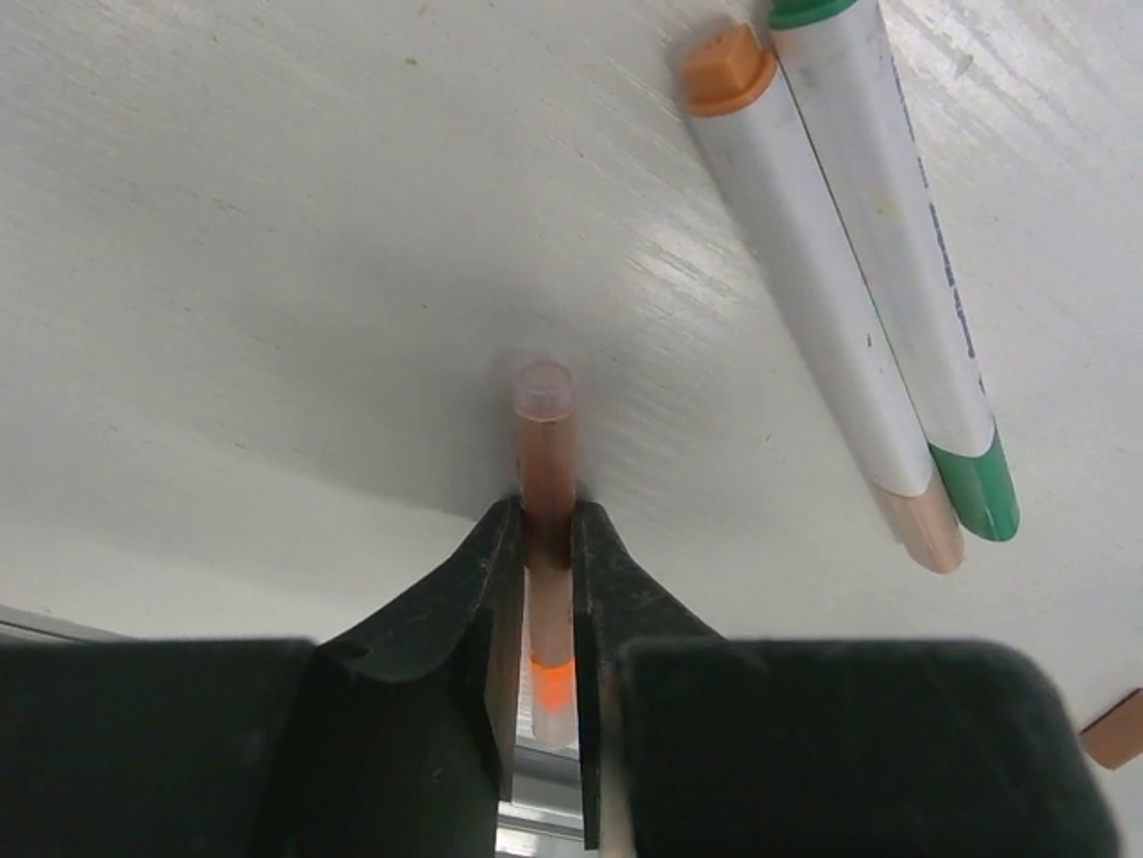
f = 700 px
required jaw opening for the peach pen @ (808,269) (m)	0.014
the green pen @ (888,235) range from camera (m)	0.106
